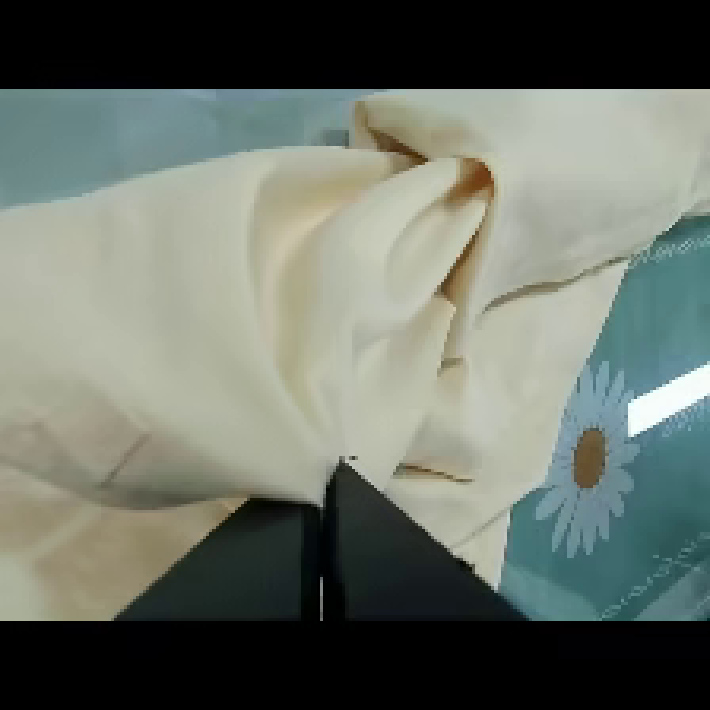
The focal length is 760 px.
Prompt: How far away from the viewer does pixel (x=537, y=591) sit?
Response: The camera is 44.9 centimetres from pixel (x=537, y=591).

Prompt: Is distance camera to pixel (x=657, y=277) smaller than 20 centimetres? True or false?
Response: False.

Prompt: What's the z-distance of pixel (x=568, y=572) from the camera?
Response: Its depth is about 46.9 centimetres.

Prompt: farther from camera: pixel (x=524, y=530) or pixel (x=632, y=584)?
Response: Farther: pixel (x=632, y=584)

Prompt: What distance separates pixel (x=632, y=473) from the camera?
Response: Approximately 51.0 centimetres.

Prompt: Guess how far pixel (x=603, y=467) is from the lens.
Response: I'd estimate 48.5 centimetres.

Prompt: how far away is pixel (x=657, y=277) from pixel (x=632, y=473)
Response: 13.2 centimetres

